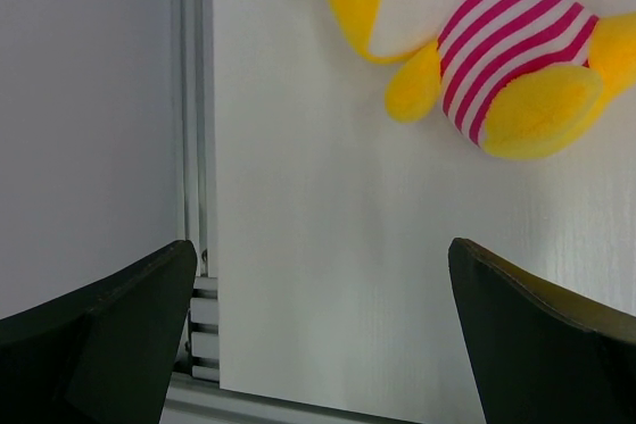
what sideways move puts the gripper in line with the yellow toy?
Answer:
Approximately 0.094 m to the right.
How far forward is the yellow toy, measured from the fingertips along where the gripper points?
Answer:
Something like 0.096 m.
